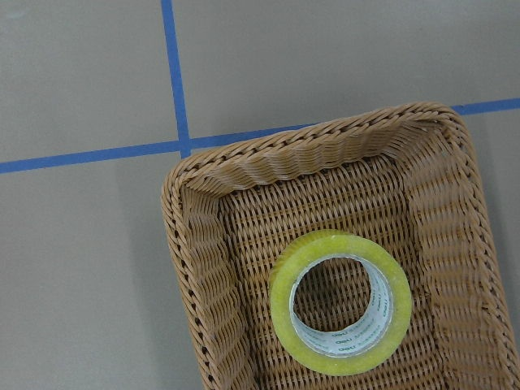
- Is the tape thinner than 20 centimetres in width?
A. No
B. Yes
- B. Yes
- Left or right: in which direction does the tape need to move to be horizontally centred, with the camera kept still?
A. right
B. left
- B. left
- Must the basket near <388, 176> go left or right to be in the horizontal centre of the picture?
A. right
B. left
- B. left
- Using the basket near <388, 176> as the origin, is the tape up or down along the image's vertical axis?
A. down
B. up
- A. down
